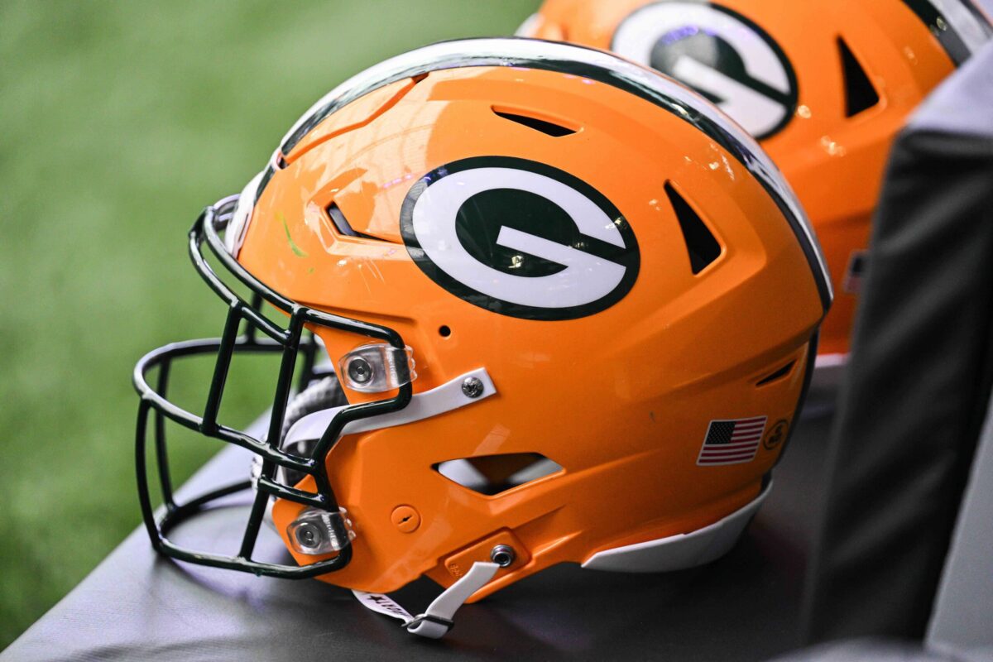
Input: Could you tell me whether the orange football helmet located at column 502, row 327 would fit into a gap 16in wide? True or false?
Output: true
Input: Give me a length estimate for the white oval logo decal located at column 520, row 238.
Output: ~4.5in
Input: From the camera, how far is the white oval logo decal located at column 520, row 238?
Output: ~27.0in
